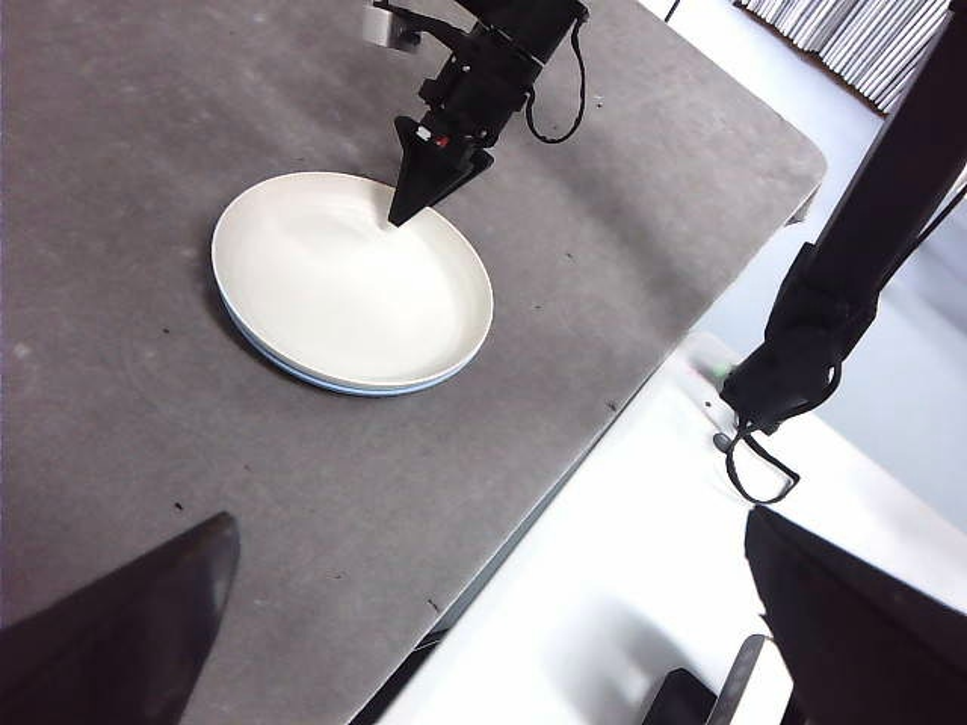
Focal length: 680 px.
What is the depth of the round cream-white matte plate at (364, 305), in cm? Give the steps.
Actual span ≈ 20.4 cm
Edge pixels: (222, 217), (474, 351)
Span in the image = √((474 - 222)² + (351 - 217)²) = 285 px
Depth = focal length × actual span / span in the image = 680 × 20.4 / 285 = 48.7 cm
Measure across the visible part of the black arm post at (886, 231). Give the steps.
Actual span ≈ 5.6 cm
Edge pixels: (840, 204), (913, 247)
Span in the image = √((913 - 840)² + (247 - 204)²) = 85 px
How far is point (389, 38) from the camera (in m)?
0.515
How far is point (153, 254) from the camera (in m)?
0.484
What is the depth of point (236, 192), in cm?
54.4
